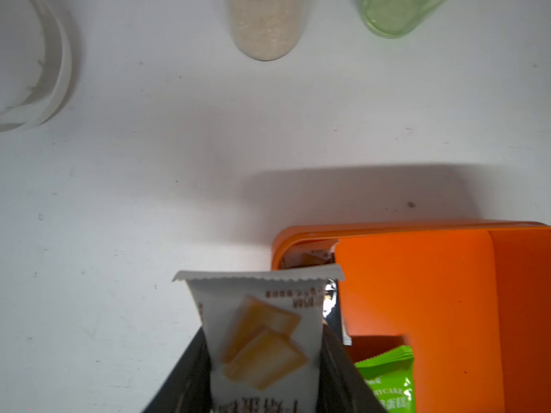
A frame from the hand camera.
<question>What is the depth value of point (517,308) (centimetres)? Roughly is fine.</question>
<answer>18 centimetres</answer>
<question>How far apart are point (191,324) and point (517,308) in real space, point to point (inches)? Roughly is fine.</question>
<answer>10 inches</answer>
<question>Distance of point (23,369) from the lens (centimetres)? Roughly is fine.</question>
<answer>19 centimetres</answer>
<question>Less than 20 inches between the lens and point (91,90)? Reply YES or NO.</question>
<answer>YES</answer>
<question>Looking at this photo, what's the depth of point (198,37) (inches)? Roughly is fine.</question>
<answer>8 inches</answer>
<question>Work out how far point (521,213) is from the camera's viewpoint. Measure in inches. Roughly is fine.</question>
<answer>8 inches</answer>
